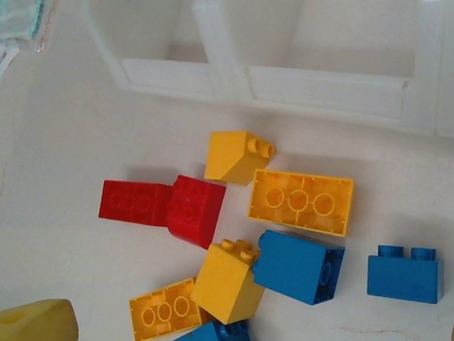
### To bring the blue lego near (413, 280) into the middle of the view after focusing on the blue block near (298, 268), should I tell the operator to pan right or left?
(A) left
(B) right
(B) right

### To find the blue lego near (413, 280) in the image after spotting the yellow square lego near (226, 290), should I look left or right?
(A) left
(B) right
(B) right

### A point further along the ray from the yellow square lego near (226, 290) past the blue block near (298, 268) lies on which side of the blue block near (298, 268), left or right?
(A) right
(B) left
(A) right

